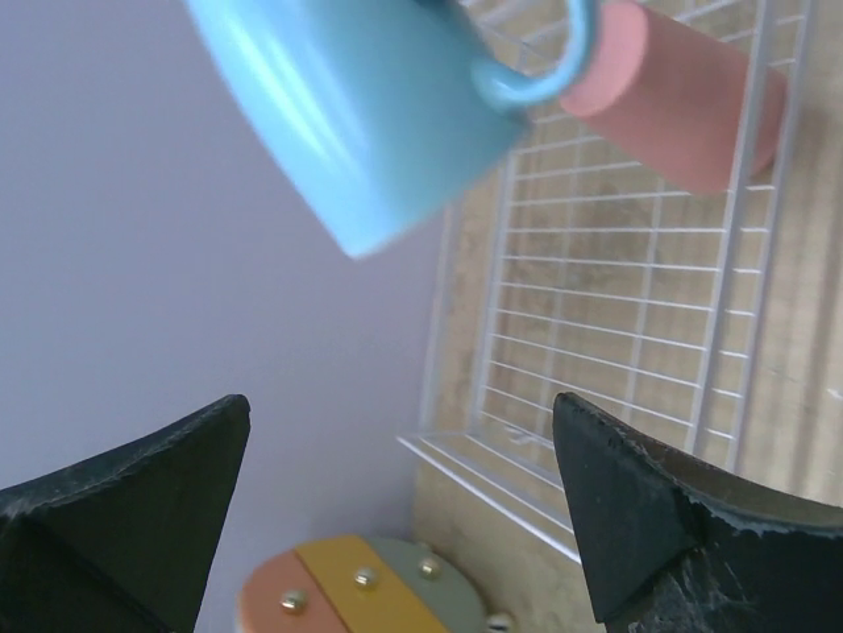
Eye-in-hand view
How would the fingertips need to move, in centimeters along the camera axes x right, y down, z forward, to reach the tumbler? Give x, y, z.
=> (14.0, -14.5, 11.9)
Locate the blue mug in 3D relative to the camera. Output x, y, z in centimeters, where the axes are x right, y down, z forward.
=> (-2.1, -6.3, 15.0)
